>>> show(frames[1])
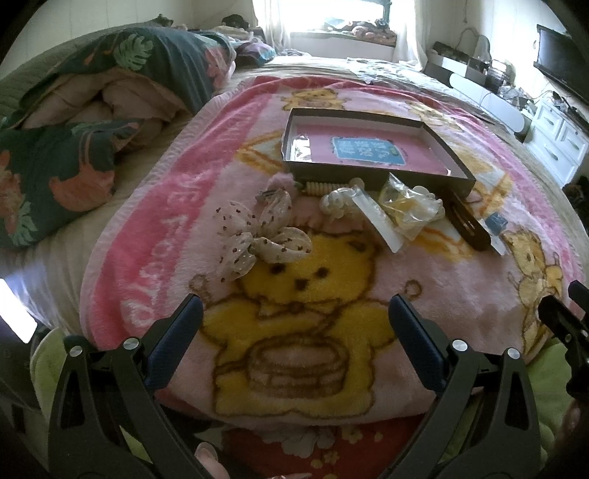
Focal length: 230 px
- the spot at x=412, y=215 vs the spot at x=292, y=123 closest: The spot at x=412, y=215.
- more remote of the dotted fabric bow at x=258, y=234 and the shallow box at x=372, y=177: The shallow box.
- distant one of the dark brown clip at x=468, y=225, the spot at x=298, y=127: The spot at x=298, y=127.
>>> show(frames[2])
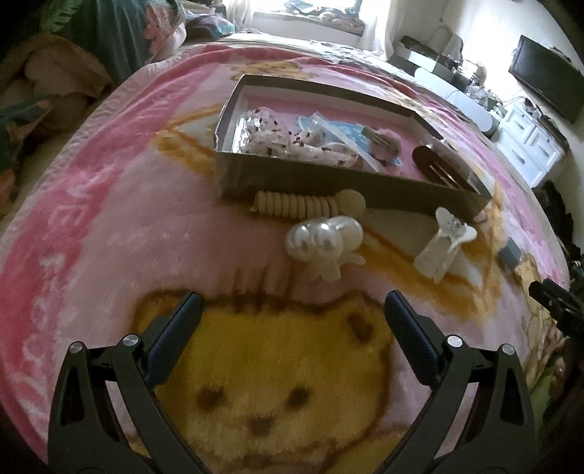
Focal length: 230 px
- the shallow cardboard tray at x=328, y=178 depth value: 0.149 m.
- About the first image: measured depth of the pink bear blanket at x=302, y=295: 0.197 m.
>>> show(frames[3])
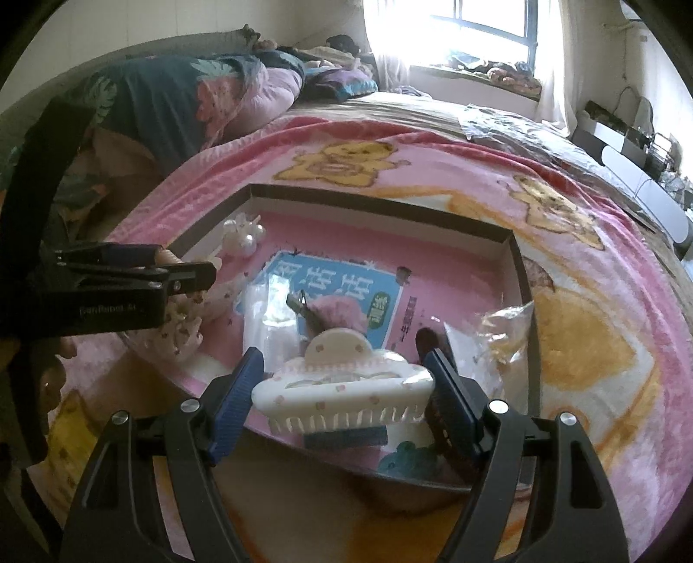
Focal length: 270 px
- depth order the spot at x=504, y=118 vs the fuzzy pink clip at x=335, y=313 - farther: The spot at x=504, y=118.
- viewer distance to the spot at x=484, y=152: 0.444 m.
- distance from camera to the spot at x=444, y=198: 0.327 m.
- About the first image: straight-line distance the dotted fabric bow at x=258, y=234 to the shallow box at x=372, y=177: 0.165 m.
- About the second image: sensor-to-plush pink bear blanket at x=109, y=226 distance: 0.126 m.
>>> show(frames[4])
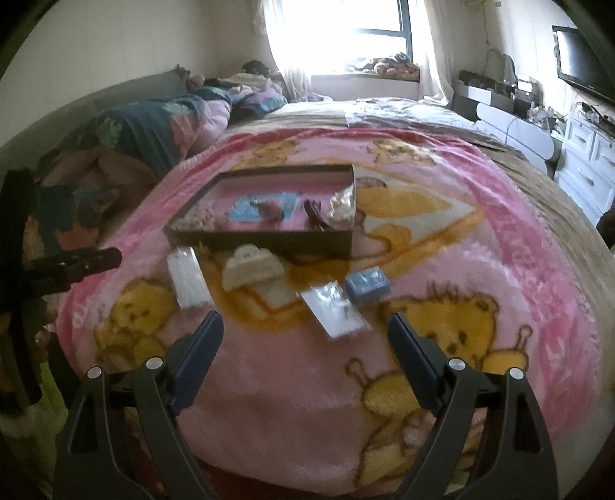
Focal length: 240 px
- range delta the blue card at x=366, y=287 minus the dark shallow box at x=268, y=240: -0.075 m.
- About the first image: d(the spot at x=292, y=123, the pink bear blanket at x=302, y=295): 0.343 m.
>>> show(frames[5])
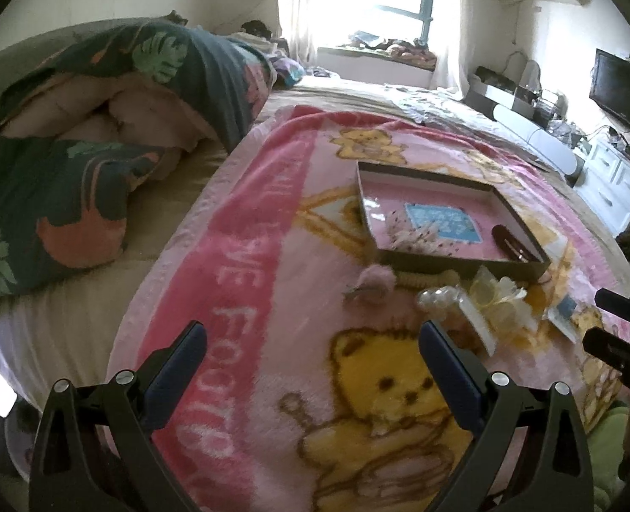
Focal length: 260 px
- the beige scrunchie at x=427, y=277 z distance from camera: 0.279 m.
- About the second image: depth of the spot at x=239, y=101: 0.240 m.
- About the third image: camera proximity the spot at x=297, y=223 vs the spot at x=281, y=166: The spot at x=297, y=223.
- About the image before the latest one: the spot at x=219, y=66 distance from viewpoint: 2.120 m.
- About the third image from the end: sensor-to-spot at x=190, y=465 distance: 0.046 m.
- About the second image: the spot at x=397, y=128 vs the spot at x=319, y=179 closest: The spot at x=319, y=179.
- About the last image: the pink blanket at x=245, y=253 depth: 0.309 m.
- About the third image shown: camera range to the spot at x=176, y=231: 0.300 m.
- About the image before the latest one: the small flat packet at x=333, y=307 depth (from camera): 0.226 m.
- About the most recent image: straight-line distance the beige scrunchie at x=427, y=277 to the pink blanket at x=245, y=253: 0.218 m.
